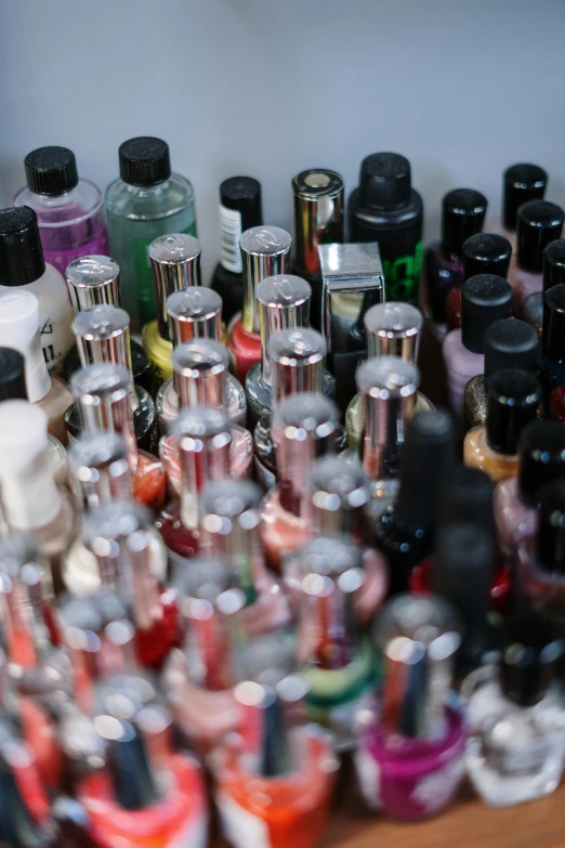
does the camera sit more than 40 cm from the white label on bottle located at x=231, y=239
Yes
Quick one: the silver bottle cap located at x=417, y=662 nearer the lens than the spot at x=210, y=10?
Yes
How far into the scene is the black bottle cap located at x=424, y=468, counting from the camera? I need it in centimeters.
Approximately 52 cm
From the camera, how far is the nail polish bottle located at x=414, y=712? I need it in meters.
Approximately 0.50 m
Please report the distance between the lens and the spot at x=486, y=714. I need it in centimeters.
Approximately 52 cm
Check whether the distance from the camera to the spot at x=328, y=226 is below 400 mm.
No
